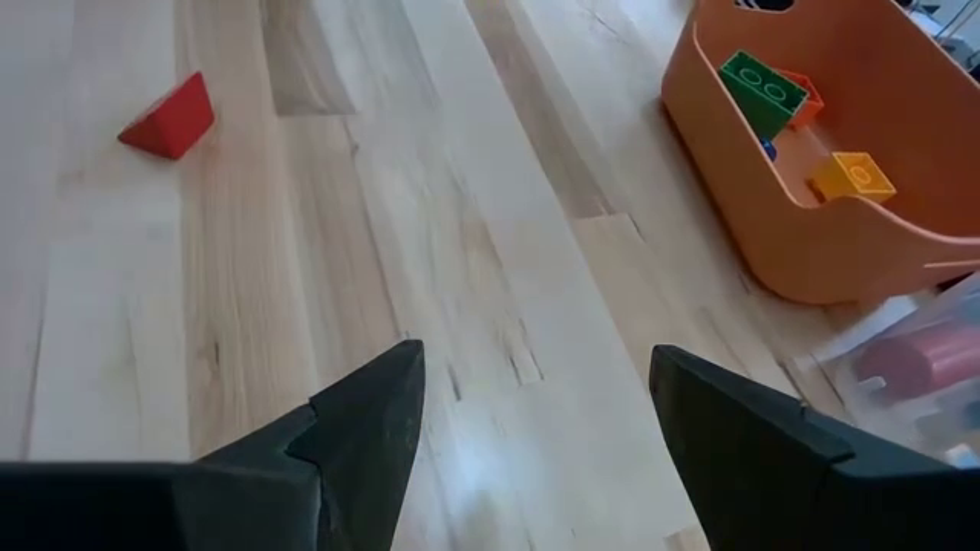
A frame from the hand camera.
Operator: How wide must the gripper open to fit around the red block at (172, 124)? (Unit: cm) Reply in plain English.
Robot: The breadth of the red block at (172, 124) is about 2.4 cm.
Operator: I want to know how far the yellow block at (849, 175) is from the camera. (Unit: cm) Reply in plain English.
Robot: The camera sees the yellow block at (849, 175) at a depth of 29.6 cm.
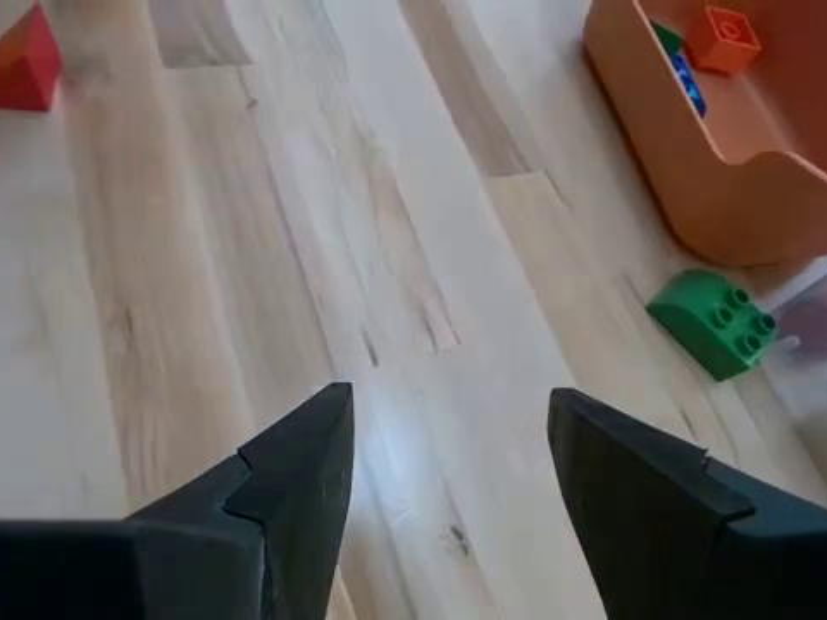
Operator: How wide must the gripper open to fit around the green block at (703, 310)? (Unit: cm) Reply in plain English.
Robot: The breadth of the green block at (703, 310) is about 5.0 cm.
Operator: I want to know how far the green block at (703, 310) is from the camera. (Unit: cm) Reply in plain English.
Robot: The camera sees the green block at (703, 310) at a depth of 25.1 cm.
